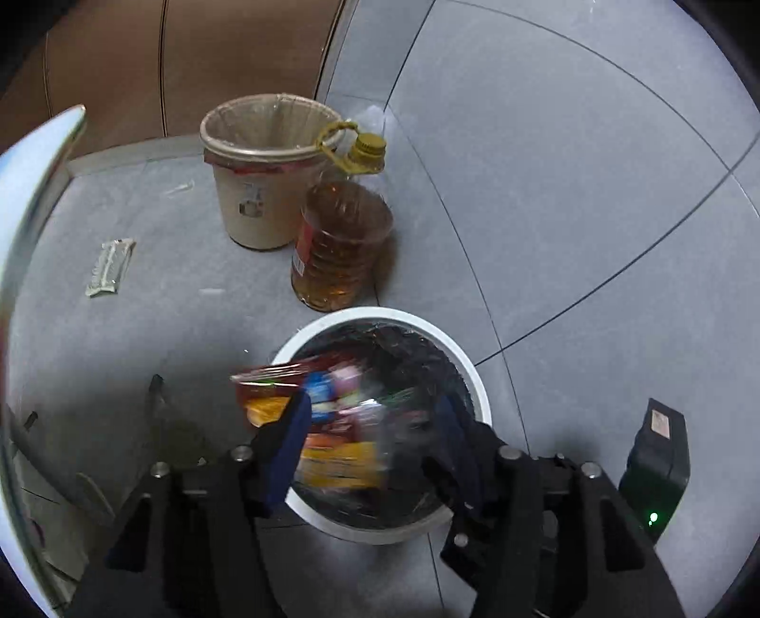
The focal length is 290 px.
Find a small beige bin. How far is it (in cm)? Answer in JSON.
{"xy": [257, 190], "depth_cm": 43.5}
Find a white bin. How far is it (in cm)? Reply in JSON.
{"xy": [474, 378], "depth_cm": 32.1}
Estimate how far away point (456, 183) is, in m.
0.361
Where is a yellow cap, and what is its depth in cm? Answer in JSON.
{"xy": [368, 145], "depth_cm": 32.9}
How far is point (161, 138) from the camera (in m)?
0.567
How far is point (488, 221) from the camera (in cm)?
31.3
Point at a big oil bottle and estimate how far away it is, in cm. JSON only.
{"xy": [340, 243], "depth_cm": 42.3}
